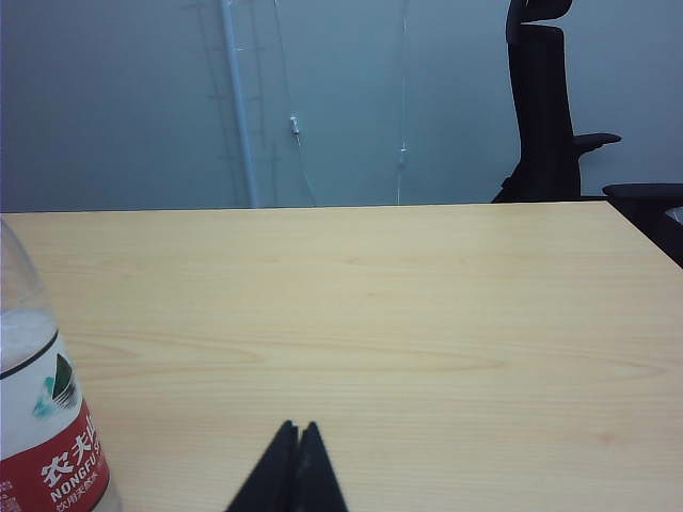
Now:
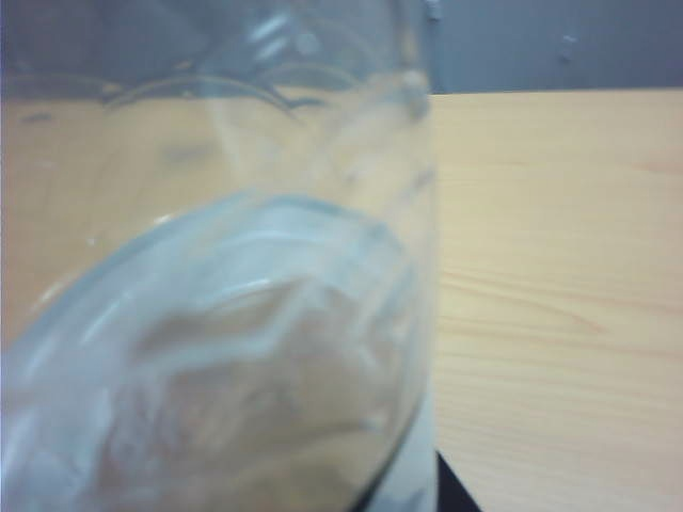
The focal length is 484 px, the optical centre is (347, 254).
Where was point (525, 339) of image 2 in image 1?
[222, 365]
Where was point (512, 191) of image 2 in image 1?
[260, 275]
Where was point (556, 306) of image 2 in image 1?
[249, 345]
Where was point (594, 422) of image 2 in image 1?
[236, 403]
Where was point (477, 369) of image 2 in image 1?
[186, 385]
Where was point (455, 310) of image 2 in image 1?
[188, 354]
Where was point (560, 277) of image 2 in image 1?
[261, 328]
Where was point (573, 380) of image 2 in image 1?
[237, 384]
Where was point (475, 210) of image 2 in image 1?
[231, 289]
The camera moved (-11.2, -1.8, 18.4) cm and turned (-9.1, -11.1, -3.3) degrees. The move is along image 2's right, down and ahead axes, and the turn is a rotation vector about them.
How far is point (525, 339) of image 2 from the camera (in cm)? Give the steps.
In image 1: (222, 365)
Lens distortion: small
Corrected for the turn = (222, 365) rotated by (9.1, 11.1, 3.3) degrees = (317, 280)
Parallax in x = 317 − 525 = -208 px
Pixels from centre = 317 − 347 = -30 px
Depth = (focal length × move right − pixels from centre × move ahead) ÷ parallax = (484 × (-11.2) − (-30) × 18.4) ÷ (-208) = (-5420.8 − (-552)) ÷ (-208) = -4868.8 ÷ (-208) = 23.4 cm
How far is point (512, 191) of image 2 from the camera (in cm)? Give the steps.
In image 1: (260, 275)
Lens distortion: small
Corrected for the turn = (260, 275) rotated by (9.1, 11.1, 3.3) degrees = (356, 196)
Parallax in x = 356 − 512 = -156 px
Pixels from centre = 356 − 347 = 9 px
Depth = (focal length × move right − pixels from centre × move ahead) ÷ parallax = (484 × (-11.2) − 9 × 18.4) ÷ (-156) = (-5420.8 − 165.6) ÷ (-156) = -5586.4 ÷ (-156) = 35.8 cm
